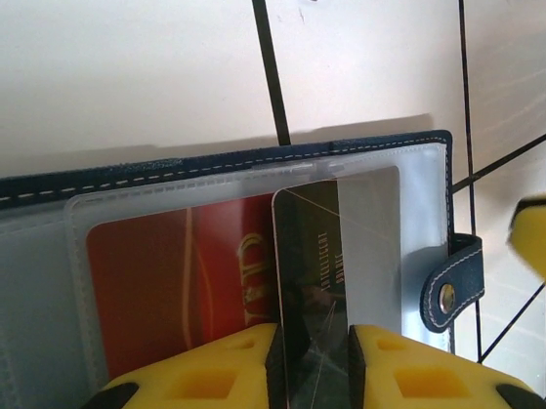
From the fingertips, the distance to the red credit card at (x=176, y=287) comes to 1.4 inches.
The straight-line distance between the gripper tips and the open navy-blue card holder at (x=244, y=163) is 1.8 inches.
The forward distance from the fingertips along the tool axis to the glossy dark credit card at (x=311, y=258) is 0.5 inches.
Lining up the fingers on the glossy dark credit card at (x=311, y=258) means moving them 0.1 inches left and 0.6 inches up.
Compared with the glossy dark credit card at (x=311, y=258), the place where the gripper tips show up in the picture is lower.
